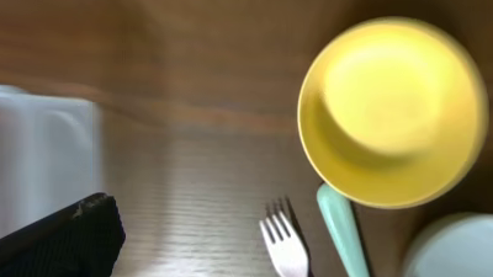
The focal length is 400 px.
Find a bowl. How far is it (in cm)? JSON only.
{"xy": [392, 99], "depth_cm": 29.6}
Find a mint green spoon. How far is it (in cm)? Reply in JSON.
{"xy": [335, 204], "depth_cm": 29.0}
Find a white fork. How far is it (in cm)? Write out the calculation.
Position in the image: (282, 241)
Opposite edges: (276, 269), (307, 256)
Size in pixels = √((307 − 276)² + (269 − 256)²) = 34 px
Actual size ≈ 2.4 cm
Depth = focal length × actual size / size in pixels = 400 × 2.4 / 34 = 28.2 cm
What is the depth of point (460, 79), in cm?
26.5
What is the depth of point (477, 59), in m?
0.30
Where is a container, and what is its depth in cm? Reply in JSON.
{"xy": [6, 142], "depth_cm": 28.9}
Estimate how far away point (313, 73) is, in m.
0.27
